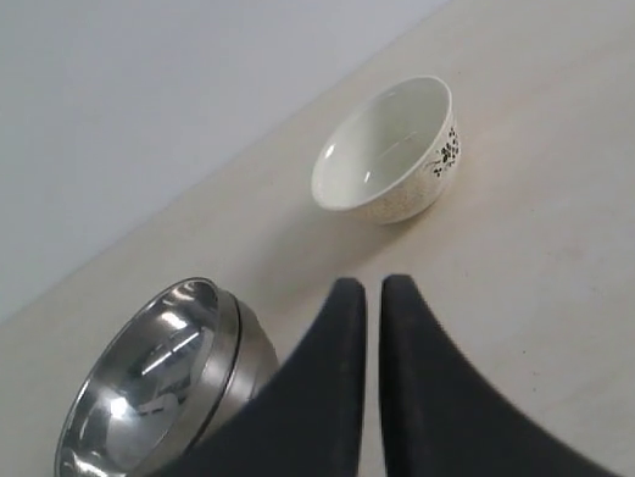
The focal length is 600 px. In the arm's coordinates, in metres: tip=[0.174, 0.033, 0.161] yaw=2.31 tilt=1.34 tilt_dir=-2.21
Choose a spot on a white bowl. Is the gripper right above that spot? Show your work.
White bowl: at (388, 153)
Where the gripper would land: below the picture
Gap right in the picture ~ -0.107 m
Gap up in the picture ~ 0.314 m
Picture right, in the arm's axes = (cos(yaw), sin(yaw)) = (cos(2.31), sin(2.31)) = (-0.674, 0.739)
Picture up, in the arm's axes = (-sin(yaw), cos(yaw)) = (-0.739, -0.674)
Move = gap right * picture right + gap up * picture up = -0.107 * (-0.674, 0.739) + 0.314 * (-0.739, -0.674) = (-0.160, -0.291) m
Goal = tip + move = (0.174, 0.033) + (-0.160, -0.291) = (0.014, -0.258) m
Distance to move = sqrt((-0.160)**2 + (-0.291)**2) = 0.332 m
Lined up (within 0.02 m)? 0.332 >= 0.02, so no
